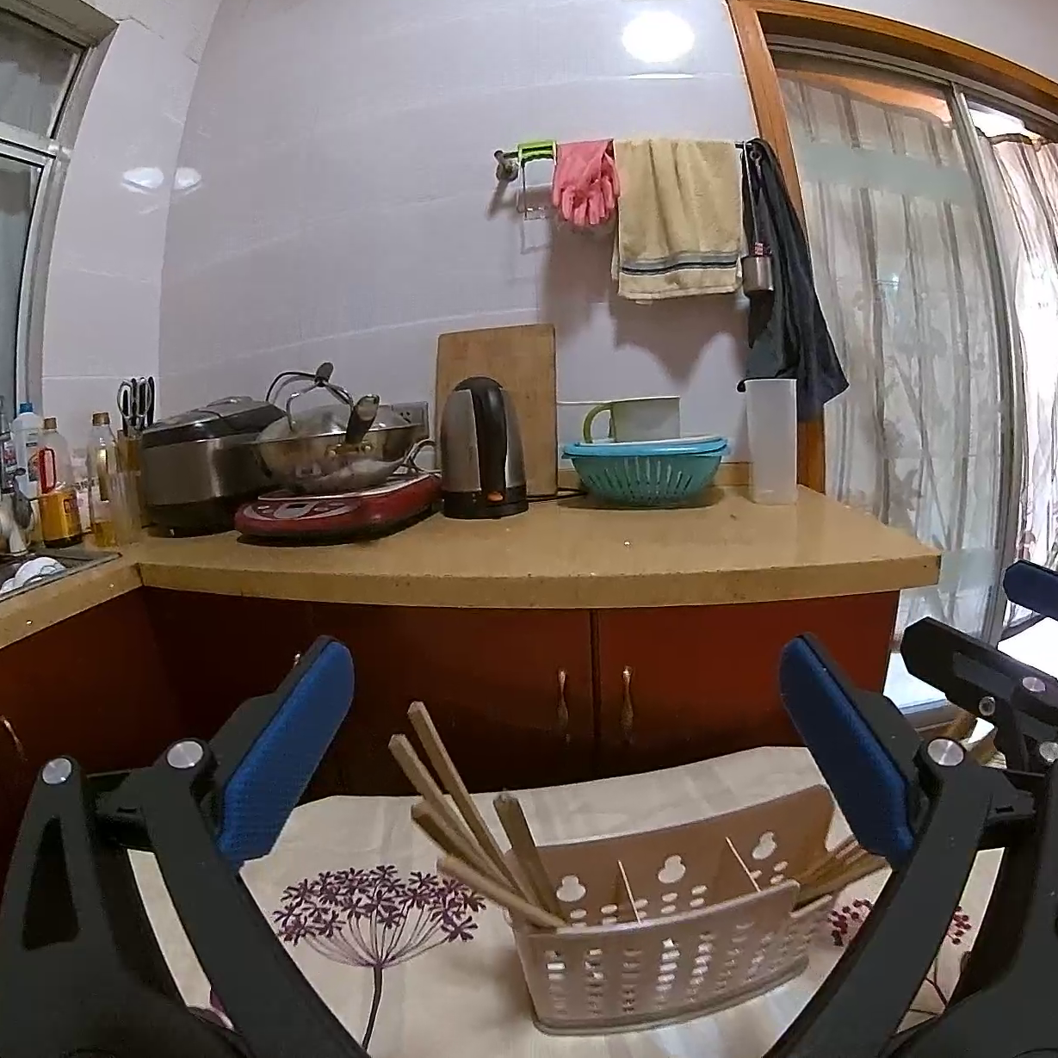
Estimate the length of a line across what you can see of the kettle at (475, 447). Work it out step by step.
Real span ≈ 13.6 cm
Edge pixels: (440, 449), (521, 445)
Span in pixels = √((521 − 440)² + (449 − 445)²) = 81 px
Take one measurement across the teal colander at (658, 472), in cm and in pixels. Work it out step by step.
Real span ≈ 22.8 cm
Edge pixels: (578, 476), (716, 470)
Span in pixels = √((716 − 578)² + (476 − 470)²) = 138 px
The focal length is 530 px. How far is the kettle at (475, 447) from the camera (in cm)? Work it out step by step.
Distance = focal length × real span ÷ span in pixels = 530 × 13.6 ÷ 81 = 89.0 cm
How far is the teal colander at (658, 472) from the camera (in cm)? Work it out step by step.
Distance = focal length × real span ÷ span in pixels = 530 × 22.8 ÷ 138 = 87.6 cm
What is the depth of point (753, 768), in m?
0.482
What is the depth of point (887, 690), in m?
1.264
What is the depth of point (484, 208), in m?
1.044
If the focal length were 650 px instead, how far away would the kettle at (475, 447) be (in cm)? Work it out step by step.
Distance = focal length × real span ÷ span in pixels = 650 × 13.6 ÷ 81 = 109.1 cm
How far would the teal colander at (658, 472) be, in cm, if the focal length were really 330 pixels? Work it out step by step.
Distance = focal length × real span ÷ span in pixels = 330 × 22.8 ÷ 138 = 54.5 cm
